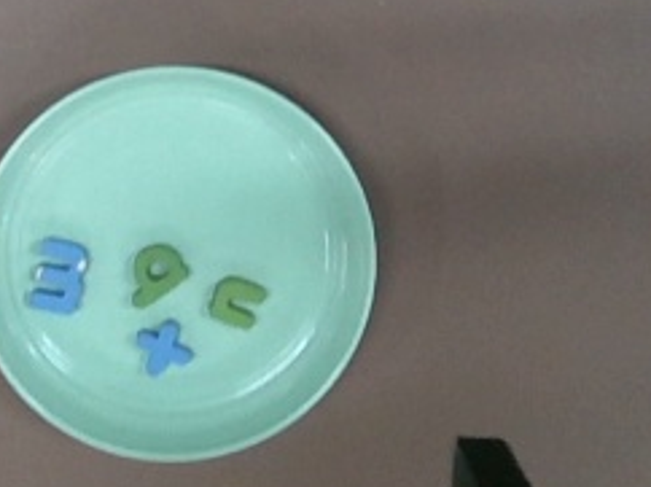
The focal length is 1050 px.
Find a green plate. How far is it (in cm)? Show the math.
Location: (176, 232)
Endpoints: (173, 68), (173, 458)
Size in pixels = 458 - 68 = 390 px
Actual size: about 20.0 cm
Depth = focal length * actual size / size in pixels = 1050 * 20.0 / 390 = 53.8 cm
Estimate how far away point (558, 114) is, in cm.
54.4
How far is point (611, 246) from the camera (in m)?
0.554
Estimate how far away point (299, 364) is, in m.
0.539
